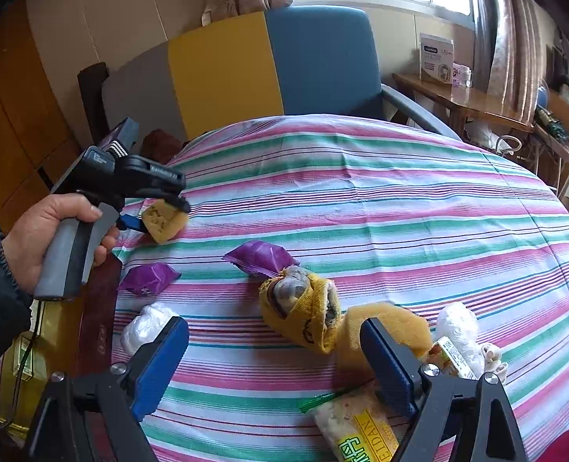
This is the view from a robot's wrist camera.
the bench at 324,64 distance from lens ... 69.1 cm.
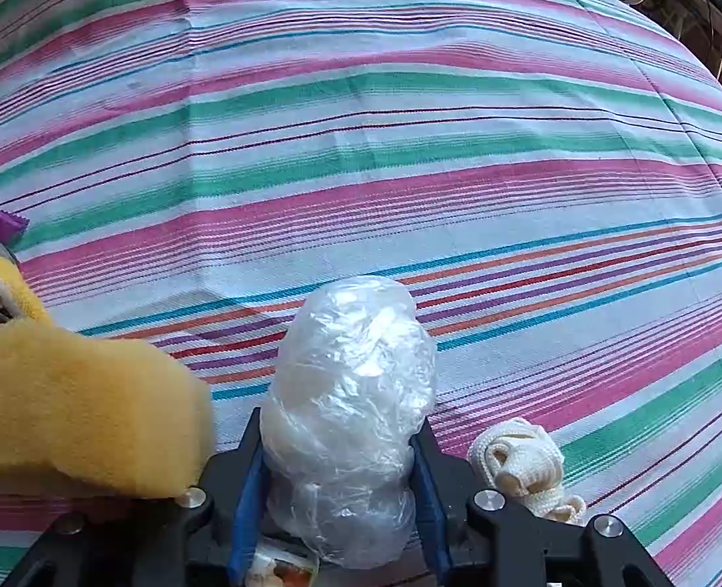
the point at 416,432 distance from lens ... 10.0 cm.
